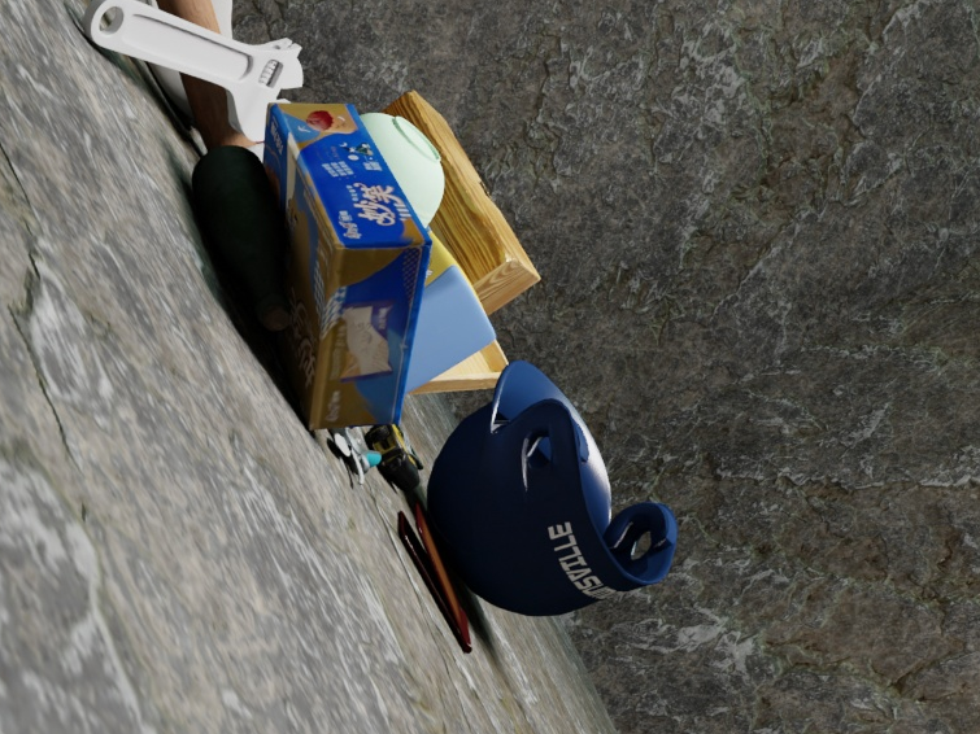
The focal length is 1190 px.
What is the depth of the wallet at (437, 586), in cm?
102.2
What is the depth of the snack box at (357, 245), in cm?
85.5
